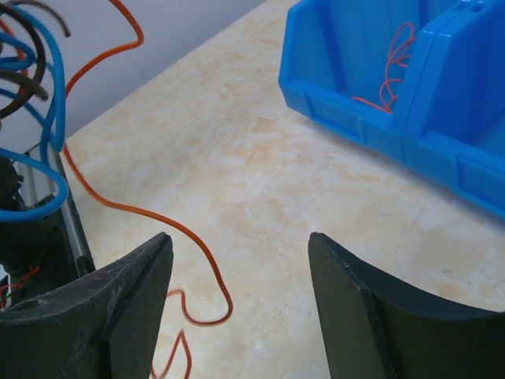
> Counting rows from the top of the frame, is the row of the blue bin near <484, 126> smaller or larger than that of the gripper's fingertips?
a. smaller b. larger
a
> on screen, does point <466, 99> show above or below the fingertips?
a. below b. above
b
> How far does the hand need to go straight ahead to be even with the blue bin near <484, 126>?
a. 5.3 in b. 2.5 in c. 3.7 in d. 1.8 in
a
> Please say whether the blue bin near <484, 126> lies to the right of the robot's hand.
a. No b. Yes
b
